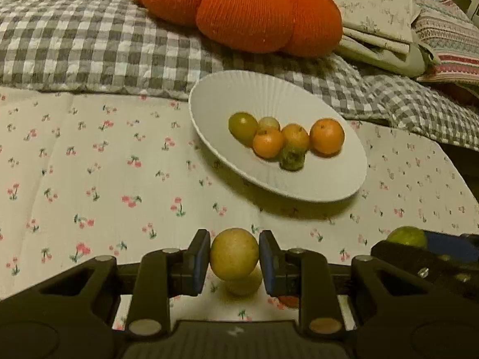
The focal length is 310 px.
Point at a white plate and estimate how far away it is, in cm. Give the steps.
Position in the image: (223, 93)
Endpoints: (191, 92), (364, 179)
Apparent span = √((364 − 191)² + (179 − 92)²) = 194 px
Physical span ≈ 20.3 cm
Distance = focal length × physical span / apparent span = 310 × 20.3 / 194 = 32.4 cm
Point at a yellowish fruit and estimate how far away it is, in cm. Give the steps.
Position in the image: (235, 251)
Endpoints: (234, 228), (234, 280)
Apparent span = 280 − 228 = 52 px
Physical span ≈ 2.6 cm
Distance = focal length × physical span / apparent span = 310 × 2.6 / 52 = 15.5 cm
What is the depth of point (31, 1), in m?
0.368
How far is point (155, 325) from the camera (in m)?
0.062
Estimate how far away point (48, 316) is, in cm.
5.5
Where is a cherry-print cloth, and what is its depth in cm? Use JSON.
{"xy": [27, 184], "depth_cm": 22.5}
